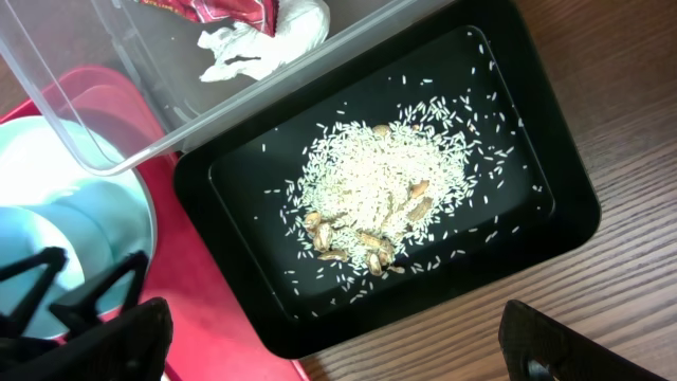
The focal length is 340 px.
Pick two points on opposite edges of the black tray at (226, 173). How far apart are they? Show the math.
Actual span: about 26.9 cm
Edge pixels: (211, 251), (556, 107)
Span in pixels = sqrt((556 - 211)^2 + (251 - 107)^2) = 374 px
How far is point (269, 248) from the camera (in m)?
0.303
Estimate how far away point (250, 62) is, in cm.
25.9
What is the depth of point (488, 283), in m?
0.251
